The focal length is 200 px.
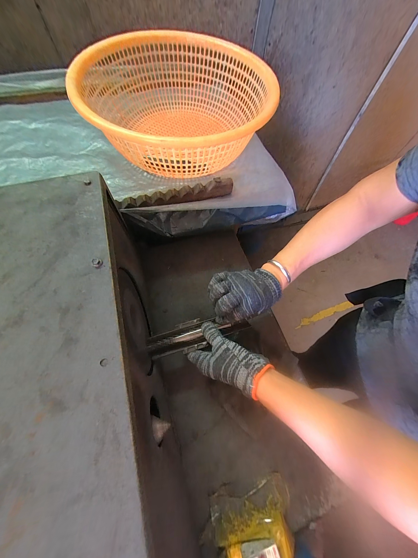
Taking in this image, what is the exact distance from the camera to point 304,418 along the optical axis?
0.234 m

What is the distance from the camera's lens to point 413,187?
0.816 feet

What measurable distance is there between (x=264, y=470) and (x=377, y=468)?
0.206 meters

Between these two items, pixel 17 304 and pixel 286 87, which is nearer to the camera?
pixel 17 304

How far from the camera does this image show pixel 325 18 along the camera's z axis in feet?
2.157

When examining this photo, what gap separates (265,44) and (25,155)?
82.8 centimetres

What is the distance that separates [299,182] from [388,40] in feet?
2.012

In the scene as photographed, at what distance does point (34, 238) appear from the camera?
0.246 m

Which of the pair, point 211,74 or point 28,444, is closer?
point 28,444

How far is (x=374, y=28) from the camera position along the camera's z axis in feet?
2.366

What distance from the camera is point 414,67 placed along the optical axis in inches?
33.84

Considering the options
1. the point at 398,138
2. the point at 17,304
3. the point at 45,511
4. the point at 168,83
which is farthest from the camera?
the point at 398,138

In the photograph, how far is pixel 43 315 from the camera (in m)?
0.203

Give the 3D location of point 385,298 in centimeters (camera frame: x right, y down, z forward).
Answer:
(29.7, 3.3, 33.1)

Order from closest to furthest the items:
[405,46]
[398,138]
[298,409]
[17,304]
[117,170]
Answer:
[17,304], [298,409], [117,170], [405,46], [398,138]

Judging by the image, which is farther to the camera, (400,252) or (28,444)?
(400,252)

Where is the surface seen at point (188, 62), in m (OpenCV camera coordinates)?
(-0.052, -0.546, 0.495)

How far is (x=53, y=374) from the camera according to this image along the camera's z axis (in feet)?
0.596

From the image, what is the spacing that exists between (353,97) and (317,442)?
4.450 feet

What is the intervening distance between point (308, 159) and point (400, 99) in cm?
45.2

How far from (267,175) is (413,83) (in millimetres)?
1147

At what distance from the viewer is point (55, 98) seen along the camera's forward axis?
1.890 ft

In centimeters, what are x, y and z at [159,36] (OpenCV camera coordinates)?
(-11.3, -55.1, 44.6)
